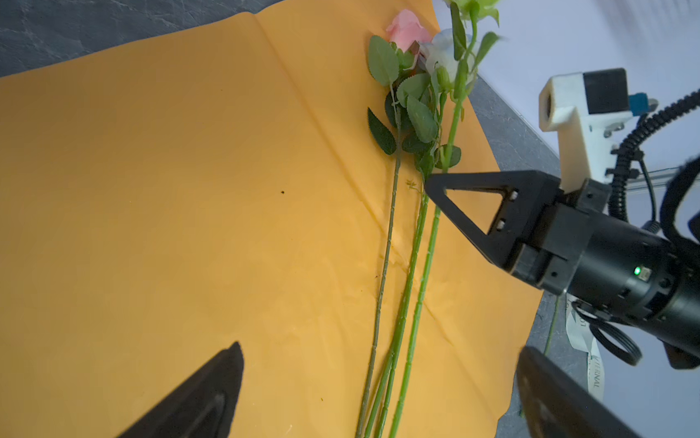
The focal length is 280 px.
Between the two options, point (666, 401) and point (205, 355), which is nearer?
point (205, 355)

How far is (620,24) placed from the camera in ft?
1.208

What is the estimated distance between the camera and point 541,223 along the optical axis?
0.541 feet

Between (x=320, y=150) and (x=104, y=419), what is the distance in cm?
24.0

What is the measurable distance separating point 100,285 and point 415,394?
307mm

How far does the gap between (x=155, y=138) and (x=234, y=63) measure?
0.299 ft

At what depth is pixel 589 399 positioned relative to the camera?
0.221 ft

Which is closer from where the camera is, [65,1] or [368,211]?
[65,1]

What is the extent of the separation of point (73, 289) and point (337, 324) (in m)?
0.192

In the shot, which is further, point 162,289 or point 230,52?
point 230,52

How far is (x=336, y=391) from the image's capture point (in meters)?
0.274

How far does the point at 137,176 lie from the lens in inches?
8.25

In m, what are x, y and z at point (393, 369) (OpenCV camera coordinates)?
(0.048, 0.152, 0.306)

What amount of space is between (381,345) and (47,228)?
0.277 meters

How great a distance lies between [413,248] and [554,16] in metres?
0.393

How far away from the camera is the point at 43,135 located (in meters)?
0.188

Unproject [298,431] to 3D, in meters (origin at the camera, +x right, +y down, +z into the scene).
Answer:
(-0.043, 0.171, 0.252)

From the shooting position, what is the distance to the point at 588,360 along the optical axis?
58.2 centimetres

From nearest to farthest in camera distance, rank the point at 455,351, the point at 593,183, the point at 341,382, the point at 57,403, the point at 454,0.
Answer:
the point at 593,183
the point at 57,403
the point at 454,0
the point at 341,382
the point at 455,351

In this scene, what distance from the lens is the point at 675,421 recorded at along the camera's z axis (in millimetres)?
533

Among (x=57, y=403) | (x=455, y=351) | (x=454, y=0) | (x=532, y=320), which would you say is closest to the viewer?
(x=57, y=403)

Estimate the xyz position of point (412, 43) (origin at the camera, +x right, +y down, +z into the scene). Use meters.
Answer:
(0.082, -0.214, 0.348)

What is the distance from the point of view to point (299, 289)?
10.35 inches
